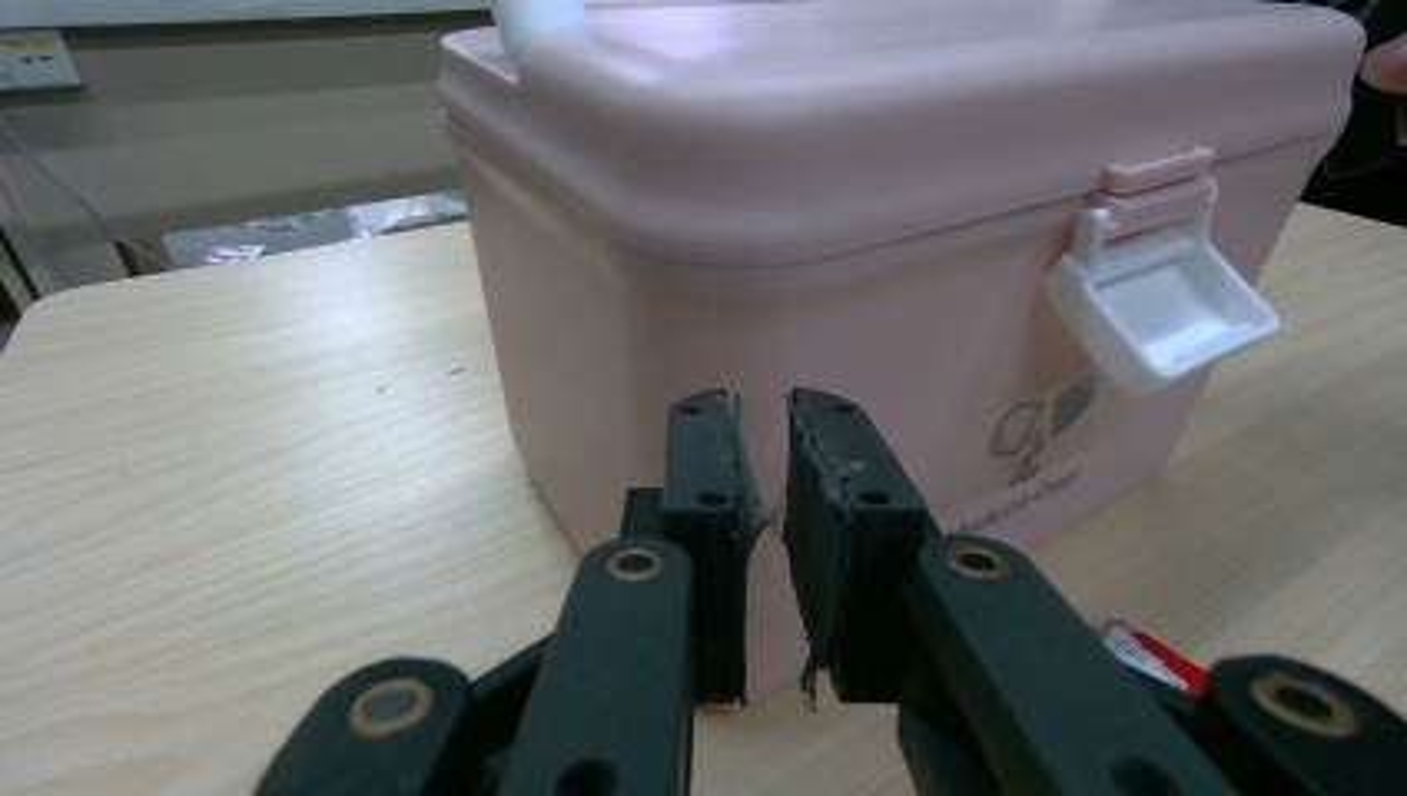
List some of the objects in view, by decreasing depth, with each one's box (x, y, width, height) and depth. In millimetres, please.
- small red white packet: [1102, 617, 106, 79]; 194 mm
- pink medicine box: [438, 0, 923, 547]; 150 mm

